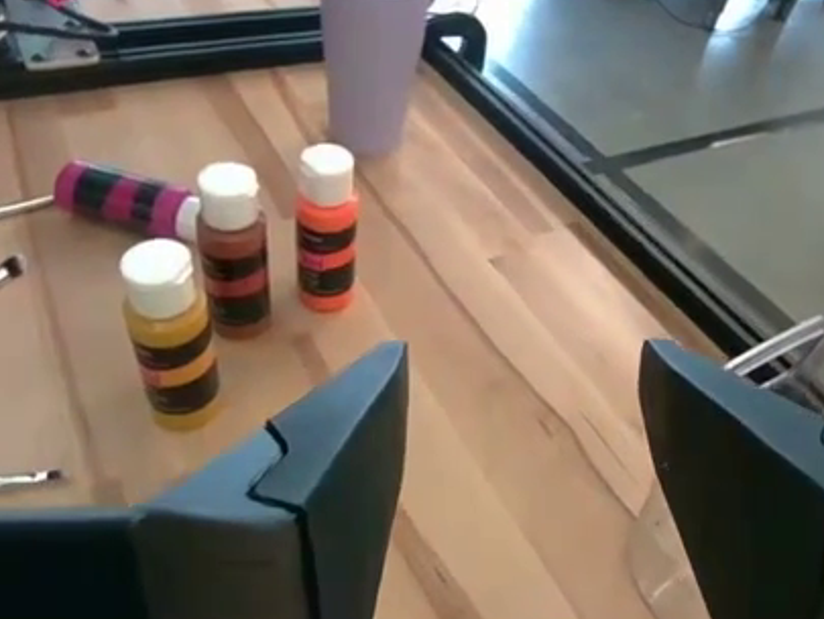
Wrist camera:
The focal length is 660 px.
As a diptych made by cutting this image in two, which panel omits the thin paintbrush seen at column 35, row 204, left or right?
right

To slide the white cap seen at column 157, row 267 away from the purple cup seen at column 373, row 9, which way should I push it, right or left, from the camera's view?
left

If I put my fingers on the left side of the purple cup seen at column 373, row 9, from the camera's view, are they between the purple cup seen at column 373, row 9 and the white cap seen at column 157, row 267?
yes

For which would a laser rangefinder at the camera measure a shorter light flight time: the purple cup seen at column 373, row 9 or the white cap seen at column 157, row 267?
the white cap

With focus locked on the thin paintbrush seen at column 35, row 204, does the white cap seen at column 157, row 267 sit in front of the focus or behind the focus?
in front of the focus

